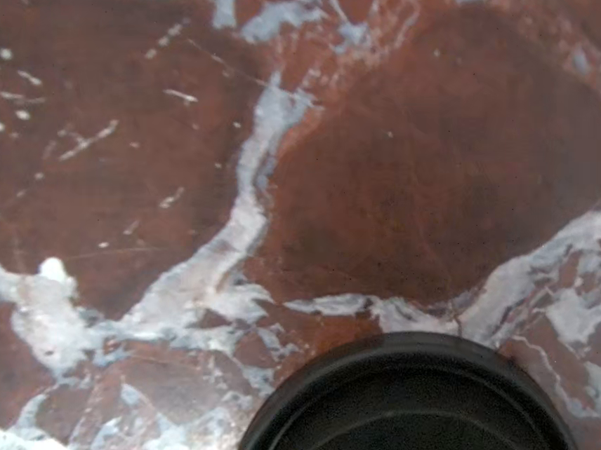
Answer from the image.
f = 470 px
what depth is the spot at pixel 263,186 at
11.2 centimeters from the camera.
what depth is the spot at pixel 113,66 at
11.5 centimeters from the camera.
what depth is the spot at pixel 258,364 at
11.4 centimeters from the camera.
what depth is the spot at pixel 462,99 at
10.3 centimeters from the camera.
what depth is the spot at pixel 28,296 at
12.2 centimeters from the camera.
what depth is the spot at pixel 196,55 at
11.2 centimeters from the camera.
